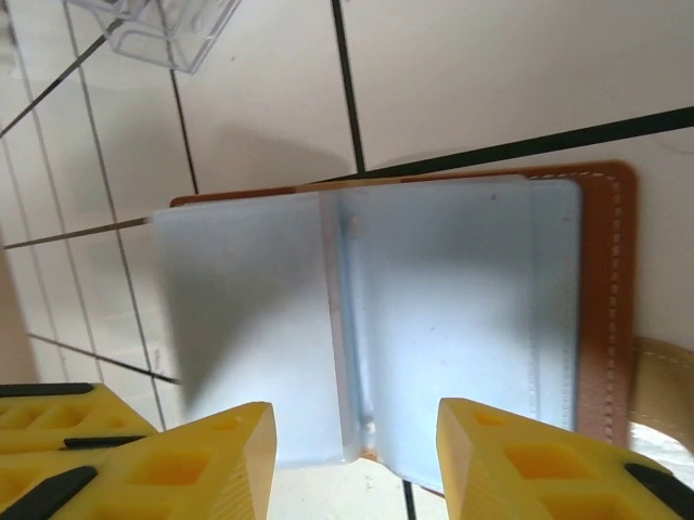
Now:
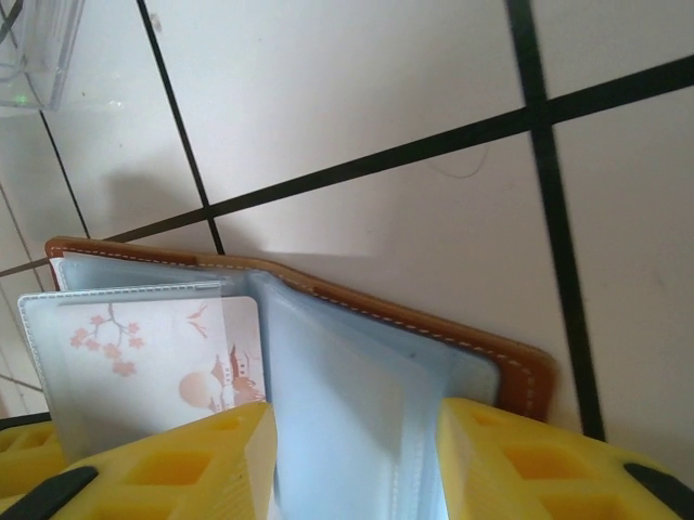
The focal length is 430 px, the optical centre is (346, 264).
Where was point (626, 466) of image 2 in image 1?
on the gripper
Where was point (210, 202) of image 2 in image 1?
[368, 168]
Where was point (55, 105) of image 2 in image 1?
[194, 67]
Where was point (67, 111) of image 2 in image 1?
[206, 74]
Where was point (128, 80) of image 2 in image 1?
[292, 46]
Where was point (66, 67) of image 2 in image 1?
[219, 32]
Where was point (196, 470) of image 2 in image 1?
on the gripper
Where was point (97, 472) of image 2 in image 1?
on the gripper
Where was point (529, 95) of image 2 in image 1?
out of view
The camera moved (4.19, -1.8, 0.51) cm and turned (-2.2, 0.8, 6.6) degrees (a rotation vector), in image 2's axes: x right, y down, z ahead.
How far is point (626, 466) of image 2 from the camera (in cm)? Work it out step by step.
In image 1: it moves with the camera, so can't triangulate
Depth ≈ 6.1 cm
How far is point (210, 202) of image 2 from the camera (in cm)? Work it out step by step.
In image 1: (368, 168)
Lens distortion: small
Without the rotation = (368, 168) rotated by (2.2, -0.8, -6.6) degrees = (350, 149)
Shift in x = 350 - 210 = 140 px
Pixels from centre = 350 - 346 = 4 px
Depth = (focal length · move right - pixels from centre · move ahead) / shift = (430 · 4.19 - 4 · 0.51) / 140 = (1801.7 - 2.04) / 140 = 1799.66 / 140 = 12.9 cm
